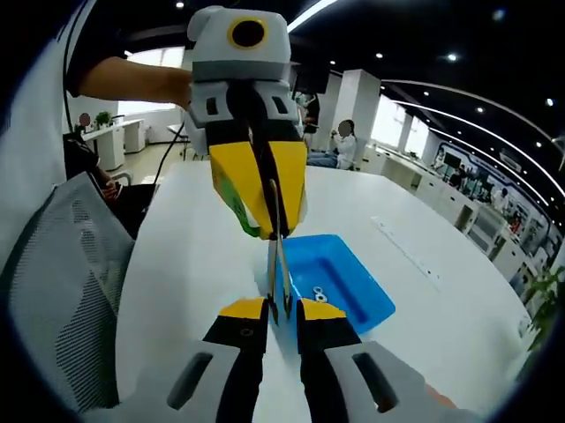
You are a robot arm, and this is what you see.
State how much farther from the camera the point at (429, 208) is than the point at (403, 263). 42.8 centimetres
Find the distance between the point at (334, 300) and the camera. 25.1 centimetres
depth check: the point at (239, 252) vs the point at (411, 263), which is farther the point at (411, 263)
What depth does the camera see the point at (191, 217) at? 35.8 centimetres
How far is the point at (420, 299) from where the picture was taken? 26.4 centimetres
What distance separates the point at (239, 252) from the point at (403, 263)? 35.1 centimetres
